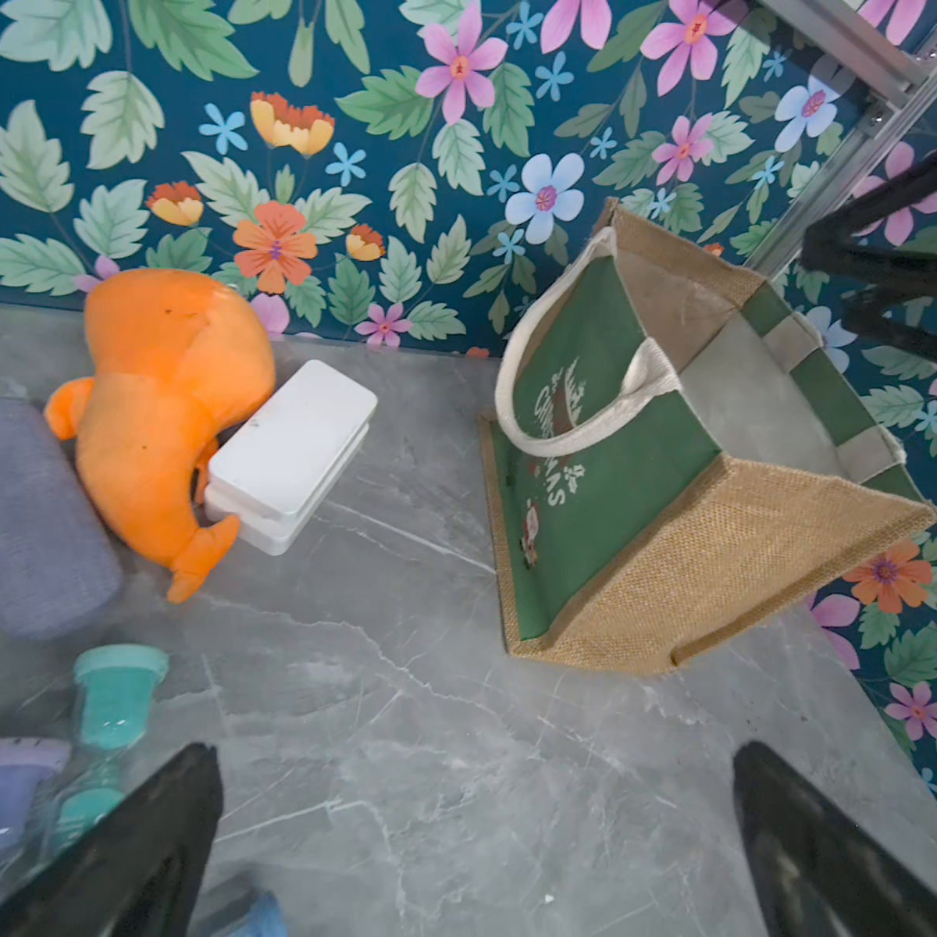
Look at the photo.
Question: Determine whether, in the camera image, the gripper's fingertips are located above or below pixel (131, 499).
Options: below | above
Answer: below

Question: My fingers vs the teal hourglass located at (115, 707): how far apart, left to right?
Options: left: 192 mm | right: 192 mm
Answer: left: 192 mm

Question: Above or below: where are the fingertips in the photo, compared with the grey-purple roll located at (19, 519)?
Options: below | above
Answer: below

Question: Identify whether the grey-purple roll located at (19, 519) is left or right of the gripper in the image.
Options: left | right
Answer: left

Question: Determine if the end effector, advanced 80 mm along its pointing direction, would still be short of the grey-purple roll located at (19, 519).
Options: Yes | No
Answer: Yes

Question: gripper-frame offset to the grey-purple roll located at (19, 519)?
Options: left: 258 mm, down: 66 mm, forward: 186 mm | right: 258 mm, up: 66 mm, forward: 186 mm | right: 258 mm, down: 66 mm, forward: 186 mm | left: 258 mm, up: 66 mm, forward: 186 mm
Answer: left: 258 mm, down: 66 mm, forward: 186 mm

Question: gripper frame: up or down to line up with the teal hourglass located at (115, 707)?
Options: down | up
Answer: down

